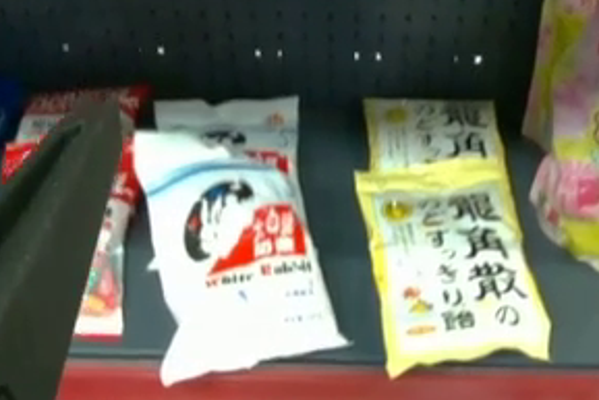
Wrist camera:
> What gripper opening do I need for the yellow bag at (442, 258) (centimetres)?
roughly 11.4 centimetres
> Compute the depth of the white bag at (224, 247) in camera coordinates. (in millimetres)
roughly 500 millimetres
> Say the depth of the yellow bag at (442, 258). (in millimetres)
roughly 518 millimetres
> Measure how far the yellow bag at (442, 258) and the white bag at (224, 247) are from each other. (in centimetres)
roughly 16.2 centimetres
